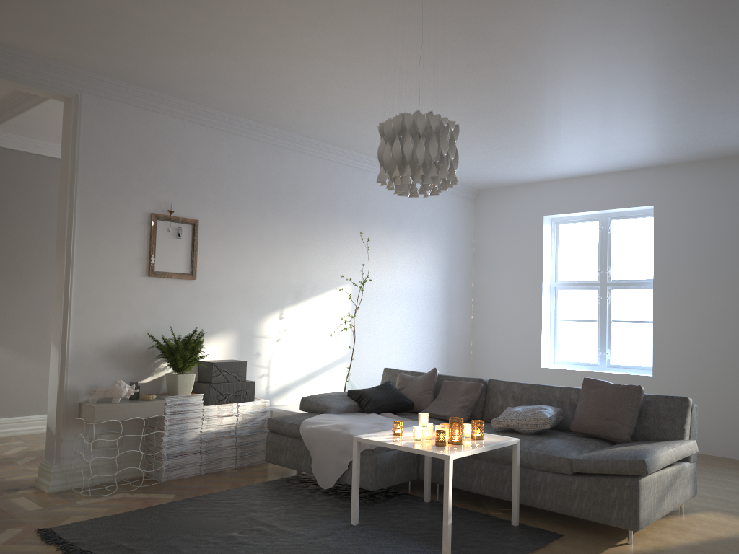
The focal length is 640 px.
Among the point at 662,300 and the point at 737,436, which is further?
the point at 662,300

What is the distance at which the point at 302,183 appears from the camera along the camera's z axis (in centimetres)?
581

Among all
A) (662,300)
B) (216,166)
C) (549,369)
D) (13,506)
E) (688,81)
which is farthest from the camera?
(549,369)

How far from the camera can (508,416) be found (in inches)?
170

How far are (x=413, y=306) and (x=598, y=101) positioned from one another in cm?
307

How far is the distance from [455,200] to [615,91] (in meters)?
3.28

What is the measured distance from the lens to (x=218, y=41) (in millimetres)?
3764

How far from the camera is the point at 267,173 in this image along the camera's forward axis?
5.51m

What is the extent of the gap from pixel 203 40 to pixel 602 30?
2.26m

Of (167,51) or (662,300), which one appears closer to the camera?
(167,51)

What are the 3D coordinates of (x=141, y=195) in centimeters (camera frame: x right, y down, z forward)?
(-166, -67, 466)

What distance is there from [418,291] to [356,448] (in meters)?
3.54

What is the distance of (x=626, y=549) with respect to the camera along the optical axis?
11.1 ft

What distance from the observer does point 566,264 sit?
287 inches

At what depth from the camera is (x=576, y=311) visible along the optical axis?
7.19 metres

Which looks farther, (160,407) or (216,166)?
(216,166)

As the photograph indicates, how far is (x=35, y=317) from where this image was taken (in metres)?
6.12

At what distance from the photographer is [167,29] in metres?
3.62

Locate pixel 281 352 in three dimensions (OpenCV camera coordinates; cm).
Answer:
(-77, 57, 561)

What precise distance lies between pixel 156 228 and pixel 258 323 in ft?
3.92

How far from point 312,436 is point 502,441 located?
1375 mm

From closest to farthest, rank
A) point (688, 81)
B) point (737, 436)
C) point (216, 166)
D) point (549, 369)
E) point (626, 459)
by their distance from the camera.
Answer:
point (626, 459)
point (688, 81)
point (216, 166)
point (737, 436)
point (549, 369)

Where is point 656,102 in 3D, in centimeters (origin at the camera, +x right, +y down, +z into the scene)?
(206, -132, 459)
